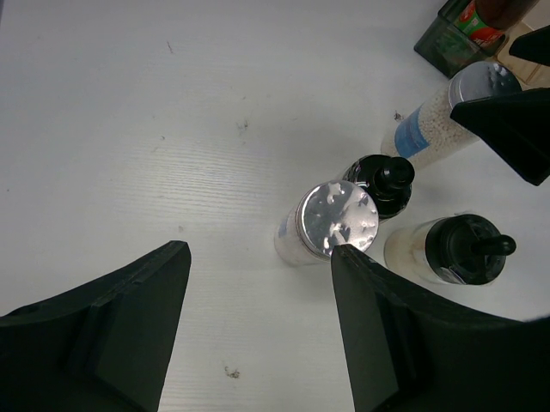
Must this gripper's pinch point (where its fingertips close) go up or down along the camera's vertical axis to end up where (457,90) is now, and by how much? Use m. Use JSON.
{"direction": "up", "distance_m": 0.114}

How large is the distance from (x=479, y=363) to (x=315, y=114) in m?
0.386

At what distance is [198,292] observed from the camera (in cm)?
35.6

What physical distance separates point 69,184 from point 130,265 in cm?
31.2

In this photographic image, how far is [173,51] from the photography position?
0.403 m

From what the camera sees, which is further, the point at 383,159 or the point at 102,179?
the point at 102,179

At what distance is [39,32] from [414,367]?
0.503 meters

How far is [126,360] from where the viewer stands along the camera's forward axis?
85 millimetres

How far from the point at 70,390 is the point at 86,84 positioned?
408mm

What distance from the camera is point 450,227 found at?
0.285 m

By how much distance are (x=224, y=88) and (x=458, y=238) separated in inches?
11.76

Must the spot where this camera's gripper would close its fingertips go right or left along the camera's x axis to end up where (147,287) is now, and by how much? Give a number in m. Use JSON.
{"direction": "left", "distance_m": 0.031}

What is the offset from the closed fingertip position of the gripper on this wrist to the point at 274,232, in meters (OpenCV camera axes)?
(0.009, 0.007, 0.228)

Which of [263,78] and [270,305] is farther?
[263,78]

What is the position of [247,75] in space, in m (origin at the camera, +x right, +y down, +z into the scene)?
(-0.030, -0.165, 0.408)

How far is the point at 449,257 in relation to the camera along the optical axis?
0.279m

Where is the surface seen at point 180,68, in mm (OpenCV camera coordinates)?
(-110, -172, 401)

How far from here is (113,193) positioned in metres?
0.365

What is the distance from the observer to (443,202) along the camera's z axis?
1.332 ft

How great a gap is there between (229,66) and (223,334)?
31.1 cm

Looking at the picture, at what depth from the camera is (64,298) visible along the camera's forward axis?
81 millimetres

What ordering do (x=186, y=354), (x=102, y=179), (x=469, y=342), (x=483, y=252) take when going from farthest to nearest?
1. (x=102, y=179)
2. (x=186, y=354)
3. (x=483, y=252)
4. (x=469, y=342)

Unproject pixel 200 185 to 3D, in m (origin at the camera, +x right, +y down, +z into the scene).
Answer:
(-0.080, -0.028, 0.378)

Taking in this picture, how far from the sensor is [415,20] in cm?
45.1

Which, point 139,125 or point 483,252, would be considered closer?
point 483,252

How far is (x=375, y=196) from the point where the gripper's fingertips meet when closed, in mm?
155

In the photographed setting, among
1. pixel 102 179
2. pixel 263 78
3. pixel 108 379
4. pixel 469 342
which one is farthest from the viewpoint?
pixel 263 78
